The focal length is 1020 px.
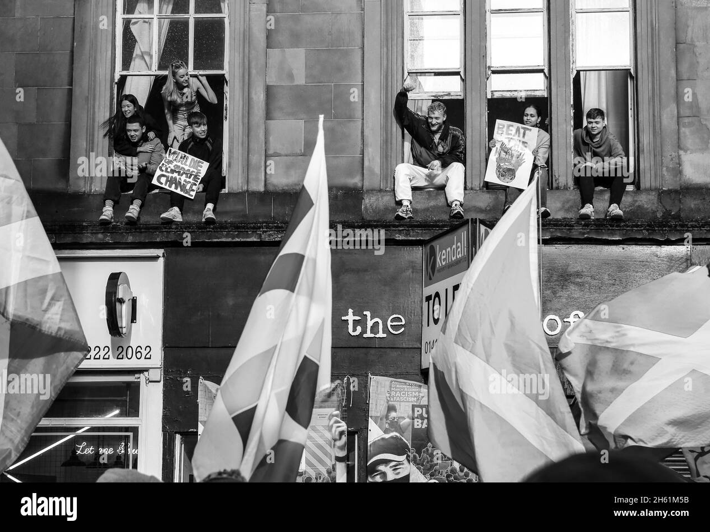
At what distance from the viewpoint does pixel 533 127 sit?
11.7 metres

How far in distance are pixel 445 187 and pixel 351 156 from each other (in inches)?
45.1

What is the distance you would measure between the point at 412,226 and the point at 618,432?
4.27 m

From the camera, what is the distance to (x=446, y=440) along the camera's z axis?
7.99 m

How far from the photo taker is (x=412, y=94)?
1195 cm

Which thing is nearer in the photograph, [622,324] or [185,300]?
[622,324]

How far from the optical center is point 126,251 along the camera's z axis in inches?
455

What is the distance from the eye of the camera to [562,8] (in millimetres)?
11766

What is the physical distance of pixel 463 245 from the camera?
33.6ft

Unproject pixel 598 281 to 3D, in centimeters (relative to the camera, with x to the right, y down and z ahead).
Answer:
(268, 17, 1118)

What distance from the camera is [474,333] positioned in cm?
790

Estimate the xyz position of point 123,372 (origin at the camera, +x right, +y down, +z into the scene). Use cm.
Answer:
(-260, 120, 1143)

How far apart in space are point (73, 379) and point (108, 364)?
44cm

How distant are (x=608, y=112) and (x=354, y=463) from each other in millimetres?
4971

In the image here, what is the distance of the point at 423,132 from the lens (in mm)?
11664

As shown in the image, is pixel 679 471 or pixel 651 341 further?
pixel 679 471

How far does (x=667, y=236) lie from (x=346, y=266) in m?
3.56

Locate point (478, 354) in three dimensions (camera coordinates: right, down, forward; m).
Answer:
(0.95, 0.68, 7.82)

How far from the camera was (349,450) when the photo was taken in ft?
36.8

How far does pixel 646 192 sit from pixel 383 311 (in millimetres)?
3244
